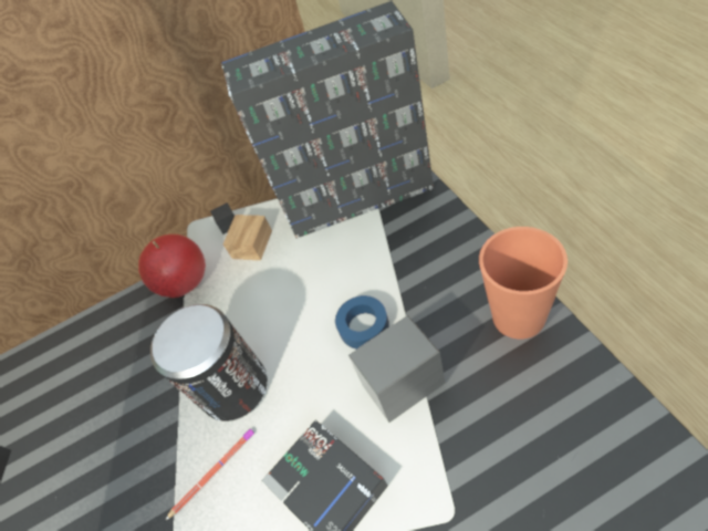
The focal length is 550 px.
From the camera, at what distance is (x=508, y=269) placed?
530 mm

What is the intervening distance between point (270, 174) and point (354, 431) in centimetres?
27.9

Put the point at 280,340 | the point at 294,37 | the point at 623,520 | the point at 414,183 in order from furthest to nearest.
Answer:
the point at 414,183 → the point at 280,340 → the point at 294,37 → the point at 623,520

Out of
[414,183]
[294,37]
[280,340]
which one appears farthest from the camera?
[414,183]

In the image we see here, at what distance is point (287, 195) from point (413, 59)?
198mm

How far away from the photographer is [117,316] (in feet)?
2.163

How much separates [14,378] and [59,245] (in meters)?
0.432

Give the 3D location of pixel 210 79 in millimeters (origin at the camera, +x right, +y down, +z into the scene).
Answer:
(-243, -316, 928)

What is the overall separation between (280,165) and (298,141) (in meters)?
0.034

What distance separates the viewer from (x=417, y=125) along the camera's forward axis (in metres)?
0.593

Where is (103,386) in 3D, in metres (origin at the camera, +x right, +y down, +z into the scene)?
(-0.277, 0.134, 0.604)

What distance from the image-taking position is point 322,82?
0.521 meters

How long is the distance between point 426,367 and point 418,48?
1483 mm

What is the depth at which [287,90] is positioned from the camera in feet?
1.696

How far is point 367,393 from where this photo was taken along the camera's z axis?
53.1 cm

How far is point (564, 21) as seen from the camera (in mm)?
1867

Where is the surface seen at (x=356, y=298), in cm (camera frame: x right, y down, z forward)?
(0.3, 3.5, 57.9)

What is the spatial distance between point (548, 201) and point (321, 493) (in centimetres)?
116.2

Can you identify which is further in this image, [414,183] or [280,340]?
[414,183]

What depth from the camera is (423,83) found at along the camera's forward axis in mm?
1828

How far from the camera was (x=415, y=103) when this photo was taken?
570 millimetres

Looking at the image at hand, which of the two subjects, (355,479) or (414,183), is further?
(414,183)

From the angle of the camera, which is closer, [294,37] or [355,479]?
[355,479]
